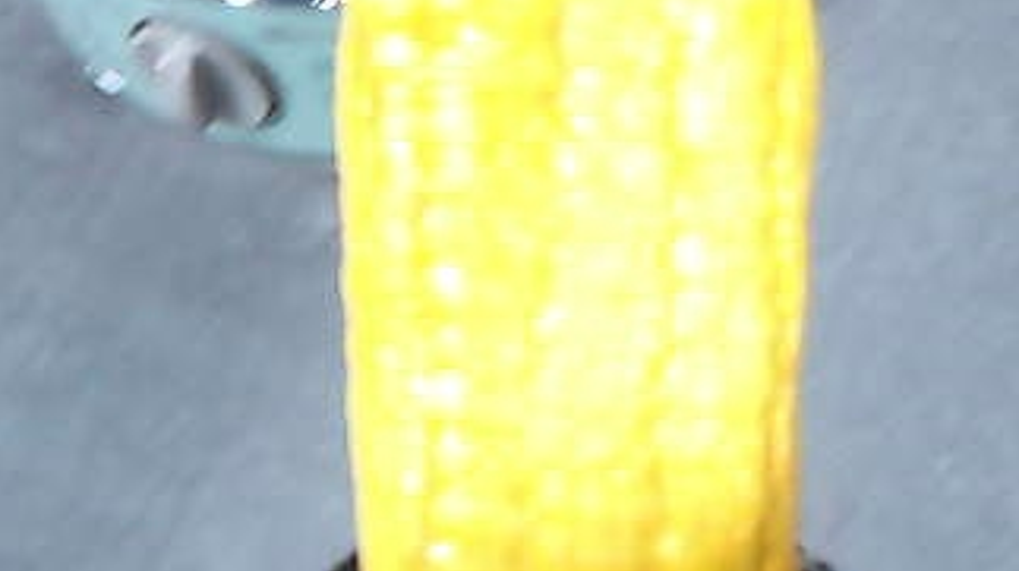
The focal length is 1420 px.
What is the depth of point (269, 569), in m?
0.41
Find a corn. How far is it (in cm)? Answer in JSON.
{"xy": [575, 260], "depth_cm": 9.6}
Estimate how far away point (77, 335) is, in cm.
44.5
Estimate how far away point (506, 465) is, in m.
0.10
